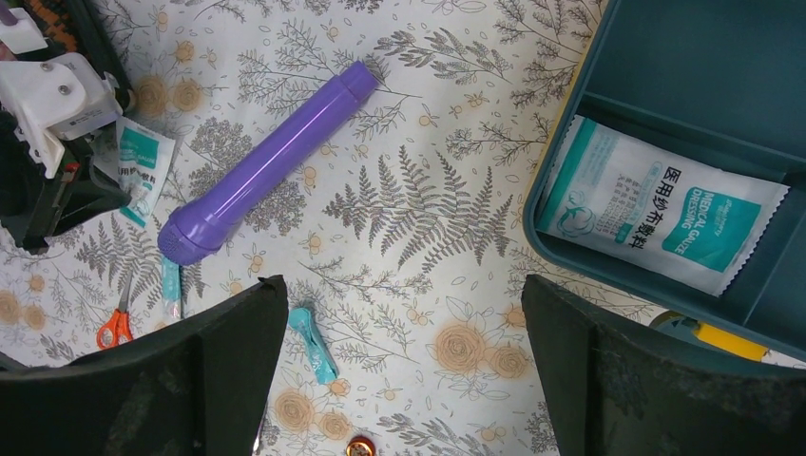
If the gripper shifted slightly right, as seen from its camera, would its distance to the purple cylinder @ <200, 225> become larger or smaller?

larger

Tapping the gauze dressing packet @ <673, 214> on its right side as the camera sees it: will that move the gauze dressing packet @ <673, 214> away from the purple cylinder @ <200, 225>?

no

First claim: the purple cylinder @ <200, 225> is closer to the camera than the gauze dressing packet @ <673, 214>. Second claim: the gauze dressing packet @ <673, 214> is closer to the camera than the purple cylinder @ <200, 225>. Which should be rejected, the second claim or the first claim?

the first claim

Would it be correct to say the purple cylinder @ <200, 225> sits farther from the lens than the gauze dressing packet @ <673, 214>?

yes

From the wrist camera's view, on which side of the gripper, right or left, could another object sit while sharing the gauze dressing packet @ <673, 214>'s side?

right

